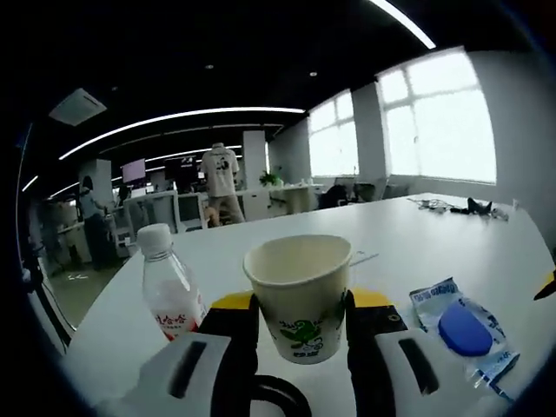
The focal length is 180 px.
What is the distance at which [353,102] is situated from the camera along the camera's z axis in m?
2.819

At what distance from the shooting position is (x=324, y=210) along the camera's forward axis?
40.47 inches

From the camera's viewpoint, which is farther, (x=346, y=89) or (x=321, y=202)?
(x=346, y=89)

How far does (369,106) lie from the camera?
251.3 centimetres

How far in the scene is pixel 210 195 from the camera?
7.449ft

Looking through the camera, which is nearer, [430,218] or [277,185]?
[430,218]

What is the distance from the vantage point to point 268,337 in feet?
0.678

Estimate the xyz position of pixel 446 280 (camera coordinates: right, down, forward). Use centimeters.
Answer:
(26.2, 11.4, 22.4)

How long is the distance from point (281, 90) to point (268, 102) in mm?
636

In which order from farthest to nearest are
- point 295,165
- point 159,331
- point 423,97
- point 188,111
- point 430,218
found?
point 295,165 > point 188,111 > point 423,97 > point 430,218 > point 159,331

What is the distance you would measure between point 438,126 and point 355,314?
267.5cm

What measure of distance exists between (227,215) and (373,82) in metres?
3.150

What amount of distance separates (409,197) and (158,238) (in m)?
1.610

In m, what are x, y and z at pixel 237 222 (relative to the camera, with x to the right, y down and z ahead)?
(-0.824, 0.117, 2.515)

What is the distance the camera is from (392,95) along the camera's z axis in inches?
84.16

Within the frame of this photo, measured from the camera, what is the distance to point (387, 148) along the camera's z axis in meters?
2.473

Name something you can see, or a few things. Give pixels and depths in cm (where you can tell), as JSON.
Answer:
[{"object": "white paper cup", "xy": [301, 293], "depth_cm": 7.8}, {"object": "white table", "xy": [391, 234], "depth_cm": 55.1}, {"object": "blue disc", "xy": [463, 333]}, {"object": "black cable coil", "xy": [278, 395]}, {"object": "clear water bottle", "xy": [170, 294]}]

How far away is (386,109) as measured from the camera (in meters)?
2.330
